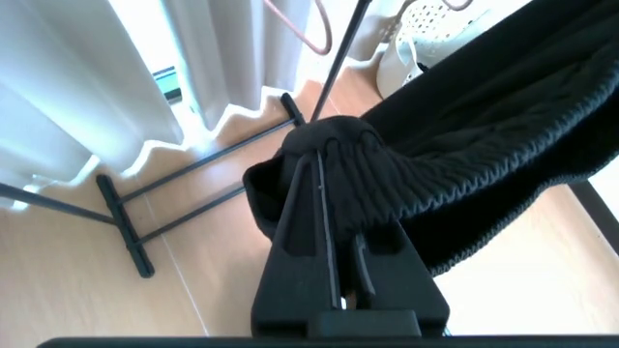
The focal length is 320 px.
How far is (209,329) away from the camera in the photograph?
1075 millimetres

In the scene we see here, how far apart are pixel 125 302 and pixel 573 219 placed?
1814 millimetres

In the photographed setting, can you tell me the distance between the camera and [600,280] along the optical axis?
4.333 ft

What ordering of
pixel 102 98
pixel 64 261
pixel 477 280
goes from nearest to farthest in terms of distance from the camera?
pixel 102 98 → pixel 64 261 → pixel 477 280

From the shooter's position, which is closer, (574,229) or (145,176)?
(145,176)

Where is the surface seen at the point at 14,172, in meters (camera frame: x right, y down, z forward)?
(-0.887, -0.003, 0.958)

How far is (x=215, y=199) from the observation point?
1188mm

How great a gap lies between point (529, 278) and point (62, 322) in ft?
5.60

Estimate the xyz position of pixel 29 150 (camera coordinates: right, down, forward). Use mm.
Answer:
(-757, -64, 859)

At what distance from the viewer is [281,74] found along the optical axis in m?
1.21

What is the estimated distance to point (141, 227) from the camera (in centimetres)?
112.2

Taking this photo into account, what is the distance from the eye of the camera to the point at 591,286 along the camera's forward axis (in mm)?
1307

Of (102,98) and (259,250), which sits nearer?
(102,98)

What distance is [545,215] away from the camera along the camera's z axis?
4.472 ft

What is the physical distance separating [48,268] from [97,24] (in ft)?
2.85

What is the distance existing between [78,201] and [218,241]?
1.656ft

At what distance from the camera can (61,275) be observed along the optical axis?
1046 mm

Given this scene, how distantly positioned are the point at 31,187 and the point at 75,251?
275 millimetres

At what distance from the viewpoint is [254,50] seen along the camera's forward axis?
89.9cm

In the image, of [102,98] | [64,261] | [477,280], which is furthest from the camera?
[477,280]

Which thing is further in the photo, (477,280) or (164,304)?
(477,280)

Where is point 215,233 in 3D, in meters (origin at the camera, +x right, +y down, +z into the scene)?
(-0.336, 0.218, 1.159)

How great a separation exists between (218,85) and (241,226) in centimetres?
50.8
